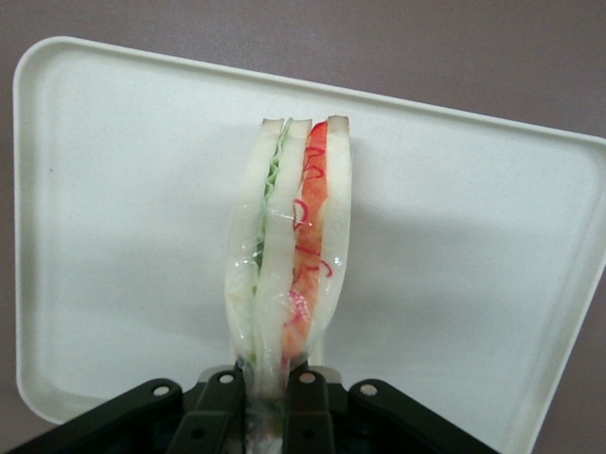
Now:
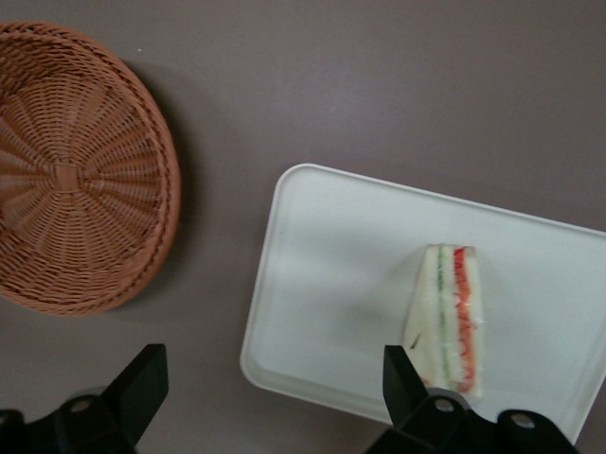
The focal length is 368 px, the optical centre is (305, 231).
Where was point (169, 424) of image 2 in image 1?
out of view
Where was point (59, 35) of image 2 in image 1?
out of view
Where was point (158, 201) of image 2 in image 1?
out of view
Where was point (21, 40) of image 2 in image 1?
out of view
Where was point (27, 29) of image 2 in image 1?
out of view
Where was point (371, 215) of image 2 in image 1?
[193, 128]
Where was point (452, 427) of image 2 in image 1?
on the gripper
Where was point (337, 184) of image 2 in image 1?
[128, 79]
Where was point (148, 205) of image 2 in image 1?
out of view
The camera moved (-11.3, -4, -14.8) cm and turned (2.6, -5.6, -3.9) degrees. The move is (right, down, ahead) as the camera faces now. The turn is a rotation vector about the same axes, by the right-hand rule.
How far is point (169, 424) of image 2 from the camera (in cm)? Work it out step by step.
Same point in image 1: out of view, so can't triangulate
Depth by eye ≈ 46.8 cm
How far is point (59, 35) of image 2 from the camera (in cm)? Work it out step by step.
Same point in image 1: out of view, so can't triangulate
Depth by eye ≈ 33.4 cm
